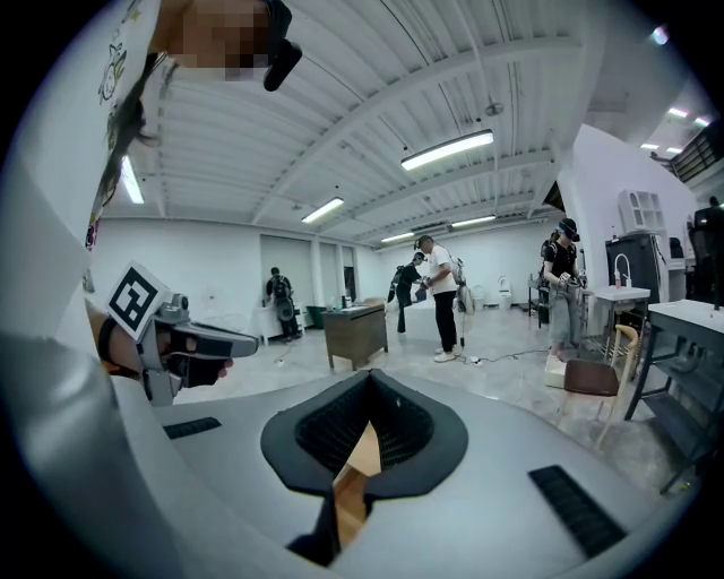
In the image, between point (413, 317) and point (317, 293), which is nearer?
point (413, 317)

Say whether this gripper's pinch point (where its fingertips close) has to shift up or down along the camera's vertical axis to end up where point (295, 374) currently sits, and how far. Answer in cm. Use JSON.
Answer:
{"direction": "down", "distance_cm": 105.0}

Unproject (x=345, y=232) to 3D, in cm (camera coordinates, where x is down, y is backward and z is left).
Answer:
(-183.6, -536.5, 82.2)

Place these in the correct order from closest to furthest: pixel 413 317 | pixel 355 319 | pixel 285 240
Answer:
pixel 355 319 → pixel 413 317 → pixel 285 240

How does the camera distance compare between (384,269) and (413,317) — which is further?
(384,269)

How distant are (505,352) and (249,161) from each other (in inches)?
173.83

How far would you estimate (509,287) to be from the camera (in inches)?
171.15

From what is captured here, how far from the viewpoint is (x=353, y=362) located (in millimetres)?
1887

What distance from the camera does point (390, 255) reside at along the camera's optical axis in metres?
5.95

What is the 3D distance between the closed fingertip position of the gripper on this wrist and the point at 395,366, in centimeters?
215.3

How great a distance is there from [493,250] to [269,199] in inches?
236.85

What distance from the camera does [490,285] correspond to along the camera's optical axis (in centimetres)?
473.7

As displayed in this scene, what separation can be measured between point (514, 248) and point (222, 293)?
7.66m

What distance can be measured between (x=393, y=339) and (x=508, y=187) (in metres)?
4.12

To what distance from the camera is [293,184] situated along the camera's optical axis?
2591mm

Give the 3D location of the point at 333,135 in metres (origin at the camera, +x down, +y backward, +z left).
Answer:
(-1.751, -1.529, 0.430)

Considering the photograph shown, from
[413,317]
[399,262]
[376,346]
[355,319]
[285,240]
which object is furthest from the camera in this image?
[399,262]

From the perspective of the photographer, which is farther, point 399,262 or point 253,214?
point 399,262

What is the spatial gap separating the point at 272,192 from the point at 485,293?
20.153ft

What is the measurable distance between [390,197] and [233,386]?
4.07 metres

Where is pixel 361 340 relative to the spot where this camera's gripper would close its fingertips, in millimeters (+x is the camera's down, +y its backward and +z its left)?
(578, -1894, 106)

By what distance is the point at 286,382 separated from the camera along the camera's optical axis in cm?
173.9

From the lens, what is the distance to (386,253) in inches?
236.42

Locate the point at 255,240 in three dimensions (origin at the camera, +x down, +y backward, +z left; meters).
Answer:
(-1.180, -3.609, 2.821)

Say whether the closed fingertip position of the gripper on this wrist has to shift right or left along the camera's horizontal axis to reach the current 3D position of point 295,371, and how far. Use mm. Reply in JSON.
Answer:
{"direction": "left", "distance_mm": 993}

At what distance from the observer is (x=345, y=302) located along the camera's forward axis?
2362 mm

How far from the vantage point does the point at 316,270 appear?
16.154 feet
